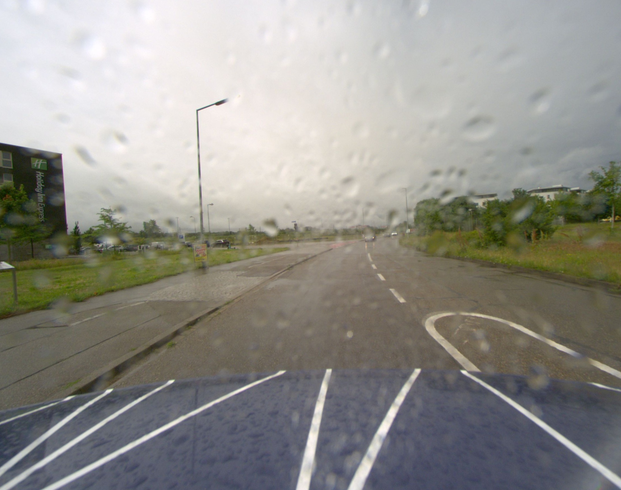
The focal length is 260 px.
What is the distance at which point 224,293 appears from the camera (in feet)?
27.0

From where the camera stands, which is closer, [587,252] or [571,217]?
[587,252]

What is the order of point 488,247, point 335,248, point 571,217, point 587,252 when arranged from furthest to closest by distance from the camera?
point 571,217 → point 335,248 → point 488,247 → point 587,252

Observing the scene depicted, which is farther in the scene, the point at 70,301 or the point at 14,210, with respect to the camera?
the point at 14,210

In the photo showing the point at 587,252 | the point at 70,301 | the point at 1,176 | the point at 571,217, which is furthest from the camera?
the point at 571,217

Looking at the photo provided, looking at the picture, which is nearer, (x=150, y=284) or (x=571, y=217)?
(x=150, y=284)

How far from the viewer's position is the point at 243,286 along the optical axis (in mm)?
9229

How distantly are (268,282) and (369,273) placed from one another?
4043 millimetres

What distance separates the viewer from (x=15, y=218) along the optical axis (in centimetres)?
1854

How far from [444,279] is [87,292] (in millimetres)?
11758

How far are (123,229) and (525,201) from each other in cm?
6963

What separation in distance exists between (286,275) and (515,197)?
6281 centimetres

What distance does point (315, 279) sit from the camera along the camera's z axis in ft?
33.3

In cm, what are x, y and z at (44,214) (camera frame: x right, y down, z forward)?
(-3946, -469, 4234)

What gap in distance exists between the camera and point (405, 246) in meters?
32.5

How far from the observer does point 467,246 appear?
47.8 feet

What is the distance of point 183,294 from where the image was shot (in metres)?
8.19

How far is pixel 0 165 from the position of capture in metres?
39.0

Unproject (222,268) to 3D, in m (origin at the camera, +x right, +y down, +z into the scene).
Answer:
(-4.56, 1.23, 14.23)

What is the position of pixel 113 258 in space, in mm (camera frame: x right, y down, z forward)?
(-18207, 1235, 26098)

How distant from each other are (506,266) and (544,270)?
1893mm

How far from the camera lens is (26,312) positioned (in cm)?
643

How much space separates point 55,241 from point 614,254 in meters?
60.8
